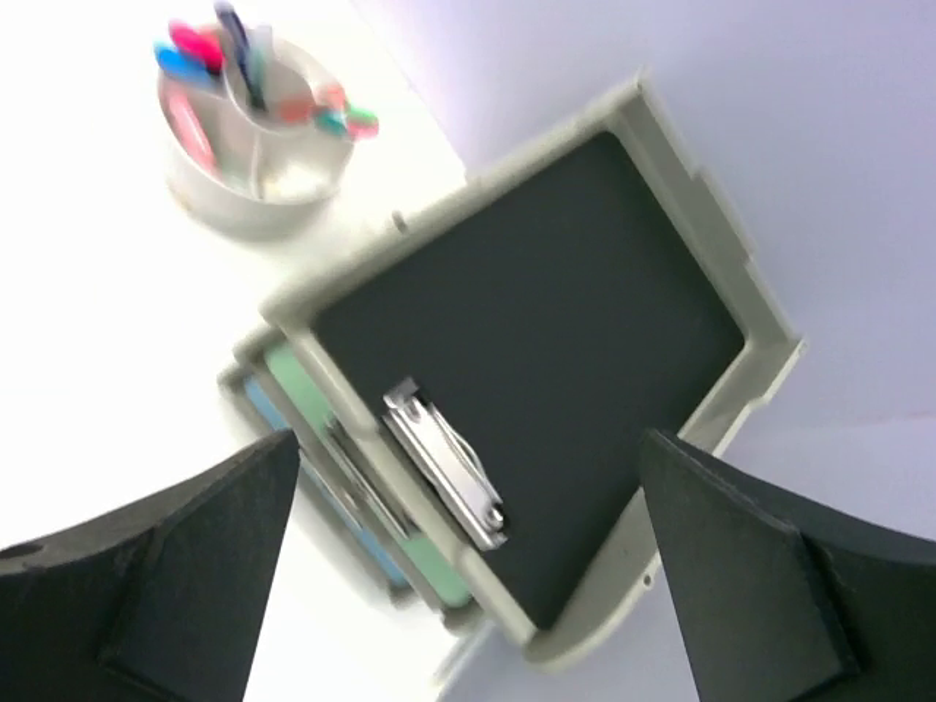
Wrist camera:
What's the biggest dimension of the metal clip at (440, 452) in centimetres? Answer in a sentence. In the real world, the longest dimension of the metal clip at (440, 452) is about 10.4 cm.
